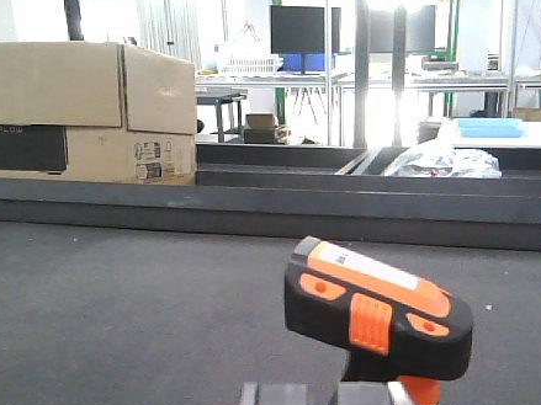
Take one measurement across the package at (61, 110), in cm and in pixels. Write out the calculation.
Real size: about 22.3 cm
Endpoints: (60, 179), (63, 42)
Size in the image = sqrt((63 - 60)^2 + (179 - 42)^2) = 137 px
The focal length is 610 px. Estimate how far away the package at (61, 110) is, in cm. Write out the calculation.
Distance = focal length * real size / size in the image = 610 * 22.3 / 137 = 99.3 cm
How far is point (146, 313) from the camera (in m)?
0.709
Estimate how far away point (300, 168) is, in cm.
185.5
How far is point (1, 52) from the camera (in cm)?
100.9
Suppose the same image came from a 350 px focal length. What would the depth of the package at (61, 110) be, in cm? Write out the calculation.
Distance = focal length * real size / size in the image = 350 * 22.3 / 137 = 57.0 cm
